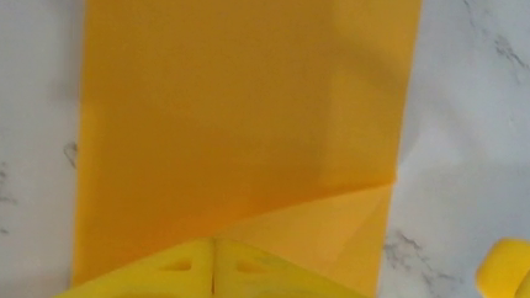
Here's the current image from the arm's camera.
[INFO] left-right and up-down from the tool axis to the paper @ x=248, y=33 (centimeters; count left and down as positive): [-0.8, -3.3]
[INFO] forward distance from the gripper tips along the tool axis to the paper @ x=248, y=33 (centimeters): 4.1
